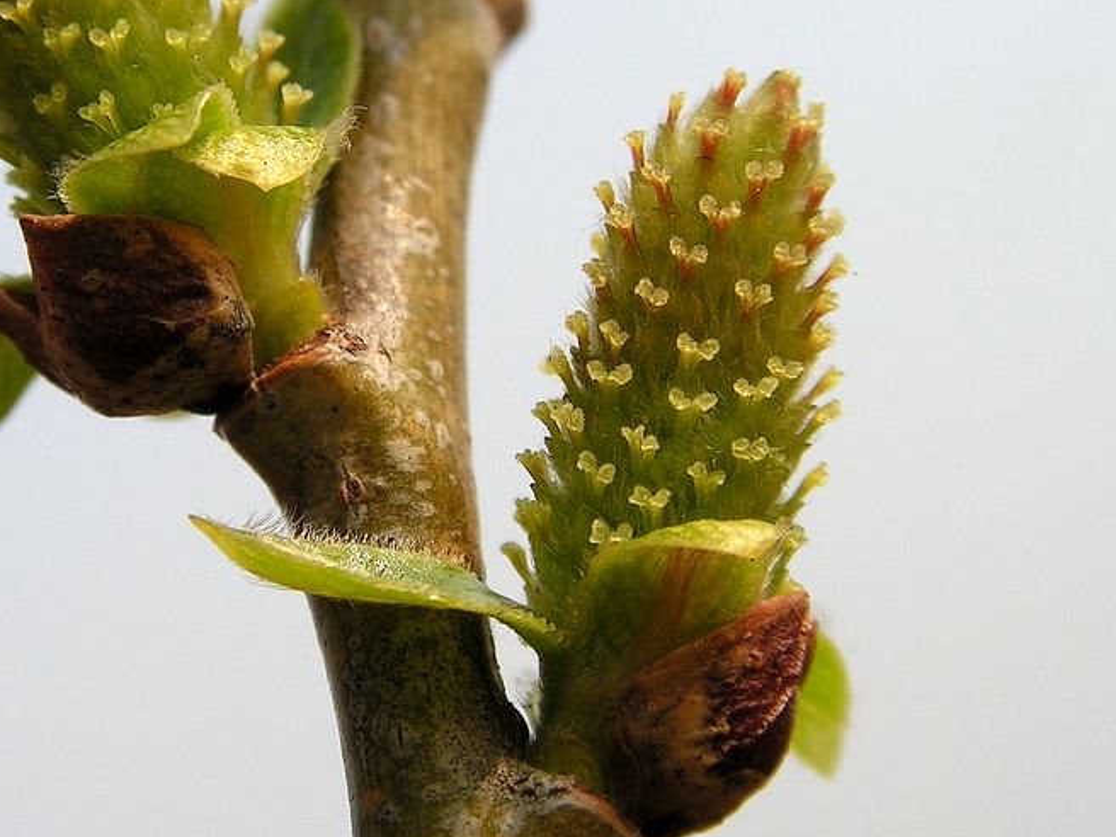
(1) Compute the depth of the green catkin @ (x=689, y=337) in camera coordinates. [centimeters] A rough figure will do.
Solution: 8
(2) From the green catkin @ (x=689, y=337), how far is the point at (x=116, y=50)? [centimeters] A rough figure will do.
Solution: 2
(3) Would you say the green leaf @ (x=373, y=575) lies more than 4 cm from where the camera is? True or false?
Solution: true
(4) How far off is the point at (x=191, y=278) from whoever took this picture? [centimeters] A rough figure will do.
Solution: 8
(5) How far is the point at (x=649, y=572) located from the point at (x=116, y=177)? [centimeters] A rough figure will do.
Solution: 2
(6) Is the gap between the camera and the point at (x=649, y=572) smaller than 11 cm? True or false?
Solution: true
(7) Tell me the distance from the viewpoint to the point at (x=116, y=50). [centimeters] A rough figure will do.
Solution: 8
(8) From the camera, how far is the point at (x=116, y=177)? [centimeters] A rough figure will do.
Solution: 8
